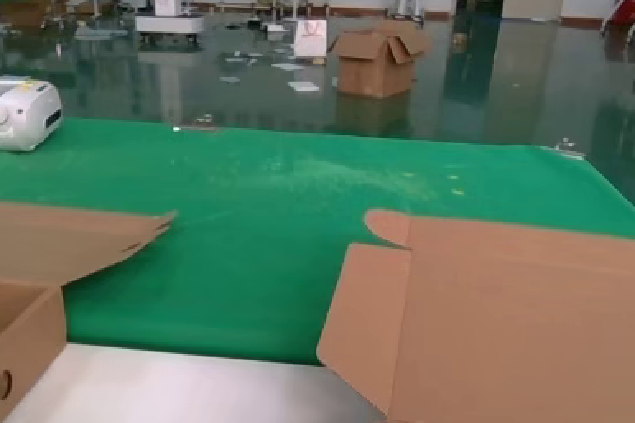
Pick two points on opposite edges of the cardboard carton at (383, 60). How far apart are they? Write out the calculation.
True size: about 38.4 cm
Edges: (378, 25), (388, 96)
Size in the image = sqrt((388 - 378)^2 + (96 - 25)^2) = 72 px
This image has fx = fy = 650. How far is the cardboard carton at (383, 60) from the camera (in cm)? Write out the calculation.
Depth = focal length * true size / size in the image = 650 * 38.4 / 72 = 346.7 cm
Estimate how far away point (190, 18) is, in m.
4.983
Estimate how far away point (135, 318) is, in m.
0.504
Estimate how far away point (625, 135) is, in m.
3.493
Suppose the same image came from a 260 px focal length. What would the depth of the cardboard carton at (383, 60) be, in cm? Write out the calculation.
Depth = focal length * true size / size in the image = 260 * 38.4 / 72 = 138.7 cm
